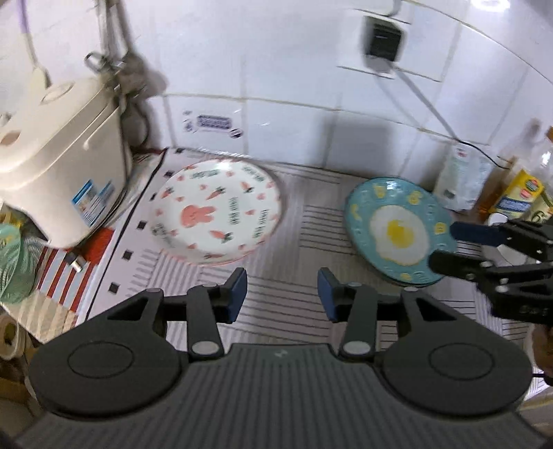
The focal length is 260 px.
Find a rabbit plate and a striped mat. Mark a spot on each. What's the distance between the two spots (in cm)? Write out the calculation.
Rabbit plate: at (216, 226), depth ≈ 42.8 cm
Striped mat: at (301, 242), depth ≈ 42.6 cm
Difference across the image ≈ 14.5 cm
Depth difference = 42.8 - 42.6 = 0.2 cm
Total distance = sqrt(difference across the image^2 + depth difference^2) = sqrt(14.5^2 + 0.2^2) = 14.5 cm
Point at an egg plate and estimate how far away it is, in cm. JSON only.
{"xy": [397, 231], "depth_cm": 42.4}
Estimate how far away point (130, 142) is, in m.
0.47
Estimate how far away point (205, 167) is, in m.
0.46
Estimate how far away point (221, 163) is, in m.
0.46
